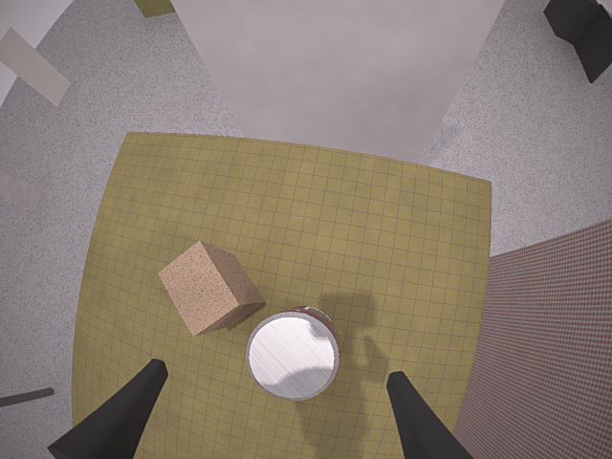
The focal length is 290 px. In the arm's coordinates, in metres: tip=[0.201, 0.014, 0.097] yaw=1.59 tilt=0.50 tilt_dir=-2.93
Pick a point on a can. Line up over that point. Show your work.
Can: pixel (294, 354)
Where the gripper would land: (300, 340)
Error right in the image ≈ -0.005 m
Error up in the image ≈ -0.011 m
Image right, in the arm's axes = (cos(yaw), sin(yaw)) = (cos(1.59), sin(1.59)) = (-0.019, 1.000)
Image up, in the arm's axes = (-sin(yaw), cos(yaw)) = (-1.000, -0.019)
Move = error right × image right + error up × image up = -0.005 × (-0.019, 1.000) + (-0.011) × (-1.000, -0.019) = (0.011, -0.005) m
Target = tip + move = (0.201, 0.014) + (0.011, -0.005) = (0.212, 0.009) m
Length of the move = √(0.011² + (-0.005)²) = 0.012 m
Lined up already (within 0.02 m)? 0.012 < 0.02, so yes
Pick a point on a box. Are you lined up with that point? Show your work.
Box: pixel (209, 288)
Where the gripper would land: (300, 340)
Error right in the image ≈ -0.080 m
Error up in the image ≈ 0.037 m
Image right, in the arm's axes = (cos(yaw), sin(yaw)) = (cos(1.59), sin(1.59)) = (-0.019, 1.000)
Image up, in the arm's axes = (-sin(yaw), cos(yaw)) = (-1.000, -0.019)
Move = error right × image right + error up × image up = -0.080 × (-0.019, 1.000) + 0.037 × (-1.000, -0.019) = (-0.035, -0.081) m
Target = tip + move = (0.201, 0.014) + (-0.035, -0.081) = (0.166, -0.067) m
Length of the move = √((-0.035)² + (-0.081)²) = 0.088 m
Lined up (within 0.02 m)? 0.088 ≥ 0.02, so no
